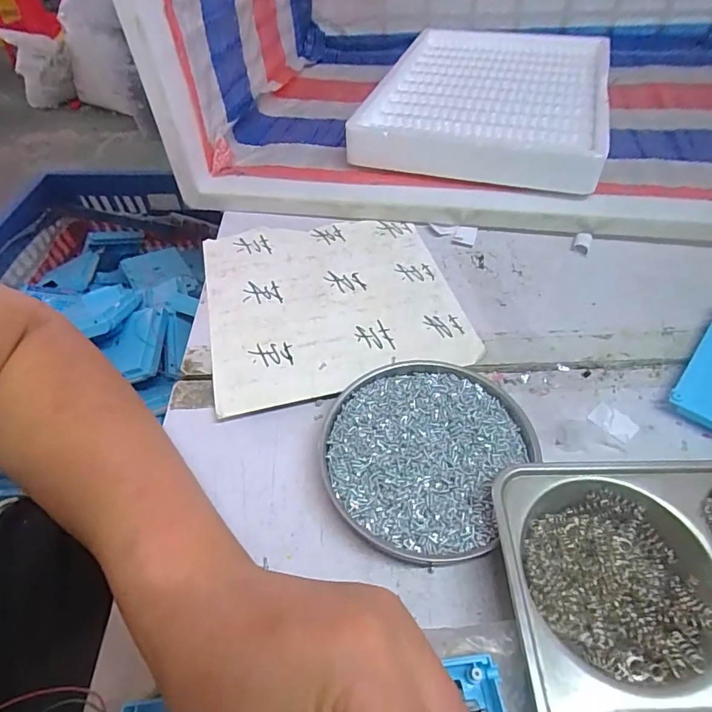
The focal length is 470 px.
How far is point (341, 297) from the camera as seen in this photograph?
1.380 feet

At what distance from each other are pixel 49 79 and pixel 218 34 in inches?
91.10

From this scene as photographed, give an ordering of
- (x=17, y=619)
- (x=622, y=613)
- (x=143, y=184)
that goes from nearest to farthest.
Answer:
(x=622, y=613) → (x=17, y=619) → (x=143, y=184)

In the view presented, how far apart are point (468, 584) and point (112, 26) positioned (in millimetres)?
2261

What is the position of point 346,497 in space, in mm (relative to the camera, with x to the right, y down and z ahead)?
(-6, 87, 293)

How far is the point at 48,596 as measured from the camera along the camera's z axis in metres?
0.340

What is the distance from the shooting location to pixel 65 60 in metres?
2.105

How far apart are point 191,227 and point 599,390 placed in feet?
3.392

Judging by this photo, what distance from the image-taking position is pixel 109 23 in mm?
1785

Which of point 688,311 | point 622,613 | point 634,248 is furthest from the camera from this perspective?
point 634,248

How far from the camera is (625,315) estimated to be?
39.4cm

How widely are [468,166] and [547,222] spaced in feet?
0.311

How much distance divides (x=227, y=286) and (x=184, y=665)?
32.9 cm

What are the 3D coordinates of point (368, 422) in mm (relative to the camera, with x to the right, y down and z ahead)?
(8, 45, 322)

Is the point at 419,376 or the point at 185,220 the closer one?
the point at 419,376

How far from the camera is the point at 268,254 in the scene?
0.463m

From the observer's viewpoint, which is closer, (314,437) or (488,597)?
(488,597)

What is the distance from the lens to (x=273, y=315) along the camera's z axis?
403mm

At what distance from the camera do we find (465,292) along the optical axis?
425 mm

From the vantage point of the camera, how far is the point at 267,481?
0.314 metres

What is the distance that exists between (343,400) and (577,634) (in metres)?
0.186

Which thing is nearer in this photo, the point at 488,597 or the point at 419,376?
the point at 488,597

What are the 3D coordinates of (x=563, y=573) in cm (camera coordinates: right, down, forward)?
(11.1, 11.7, 25.5)
